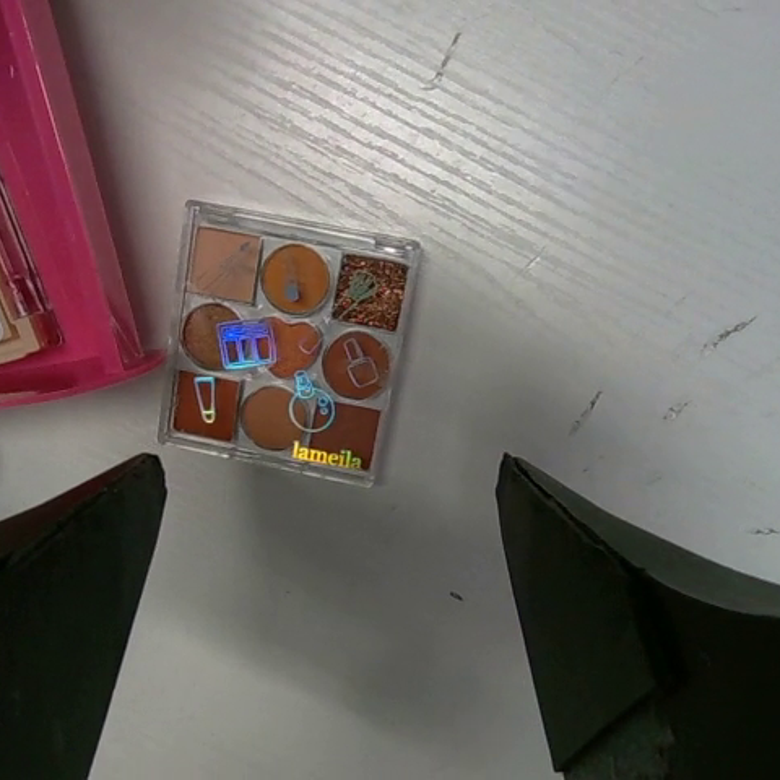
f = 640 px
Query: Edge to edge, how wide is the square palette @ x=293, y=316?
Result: 67 millimeters
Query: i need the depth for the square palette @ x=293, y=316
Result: 183 millimeters
